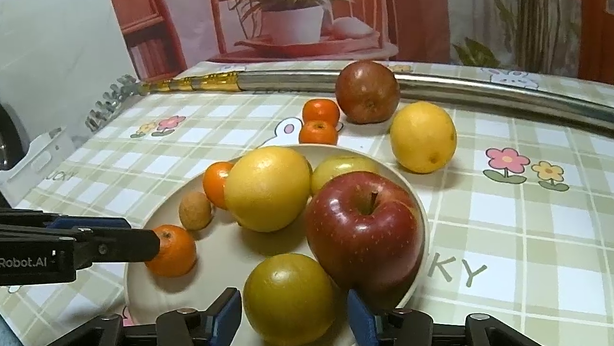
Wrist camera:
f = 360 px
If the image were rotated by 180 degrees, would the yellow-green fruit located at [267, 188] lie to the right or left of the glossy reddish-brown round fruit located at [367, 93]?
Right.

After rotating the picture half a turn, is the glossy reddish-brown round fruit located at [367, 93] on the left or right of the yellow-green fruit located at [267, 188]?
Left.

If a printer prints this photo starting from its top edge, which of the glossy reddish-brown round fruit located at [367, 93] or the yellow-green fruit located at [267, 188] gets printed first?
The glossy reddish-brown round fruit.

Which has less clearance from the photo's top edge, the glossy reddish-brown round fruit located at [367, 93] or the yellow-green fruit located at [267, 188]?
The glossy reddish-brown round fruit.

